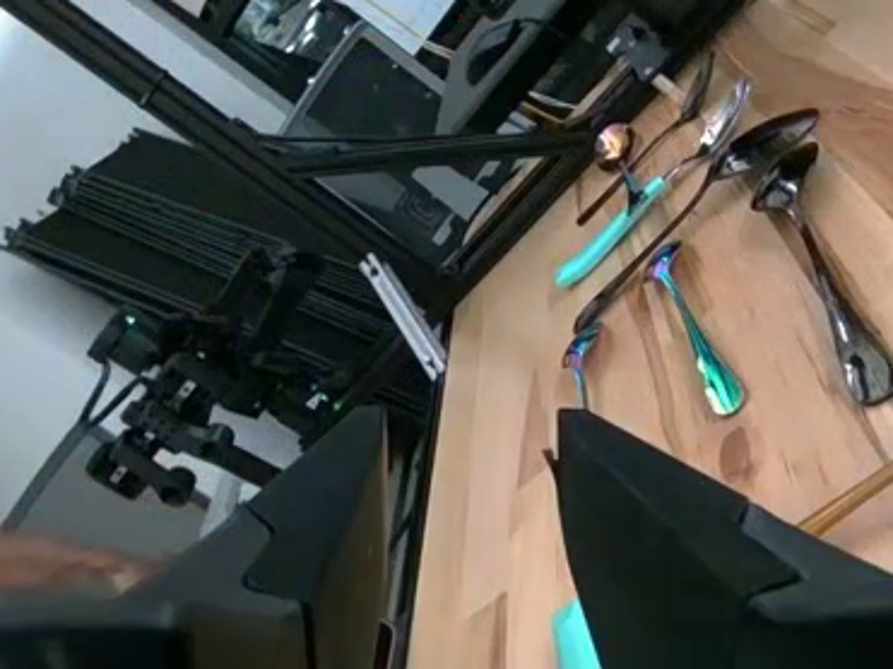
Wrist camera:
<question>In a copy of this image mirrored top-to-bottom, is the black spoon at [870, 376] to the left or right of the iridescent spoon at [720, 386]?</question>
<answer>right</answer>
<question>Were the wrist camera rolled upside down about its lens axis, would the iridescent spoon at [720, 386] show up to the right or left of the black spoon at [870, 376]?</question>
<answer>right</answer>
